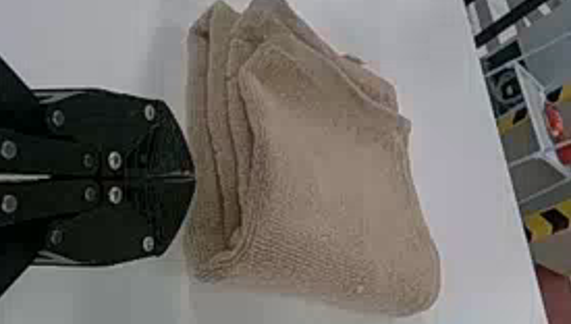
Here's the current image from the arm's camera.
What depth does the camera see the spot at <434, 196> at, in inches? about 17.5 inches
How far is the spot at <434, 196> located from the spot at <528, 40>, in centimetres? about 246.9 centimetres
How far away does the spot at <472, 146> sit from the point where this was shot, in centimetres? about 54.4 centimetres
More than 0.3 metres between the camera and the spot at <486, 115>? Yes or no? yes
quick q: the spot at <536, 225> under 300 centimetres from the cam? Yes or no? yes
